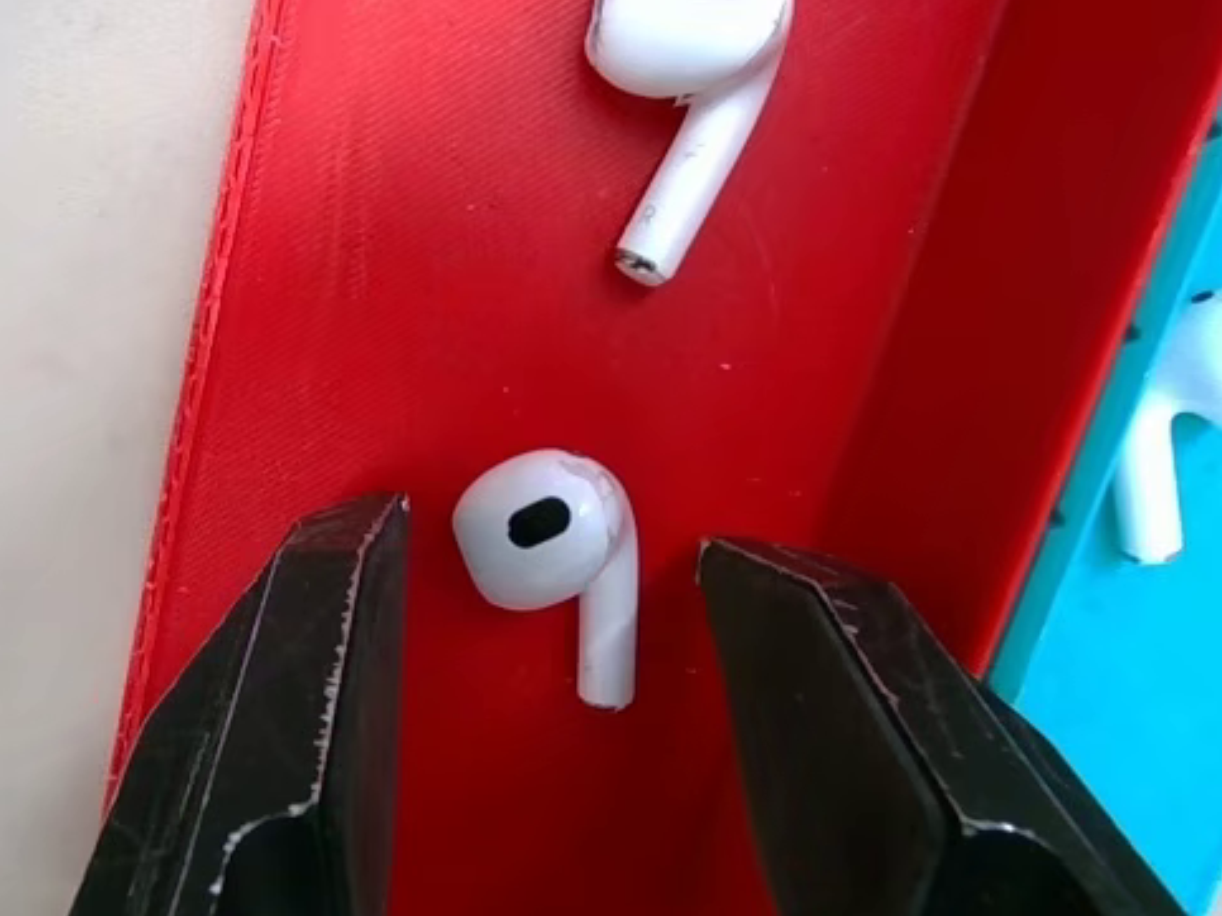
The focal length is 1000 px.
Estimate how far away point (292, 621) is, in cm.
7.6
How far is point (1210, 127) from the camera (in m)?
0.079
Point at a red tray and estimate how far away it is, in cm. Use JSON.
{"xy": [866, 368], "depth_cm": 10.7}
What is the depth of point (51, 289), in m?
0.094
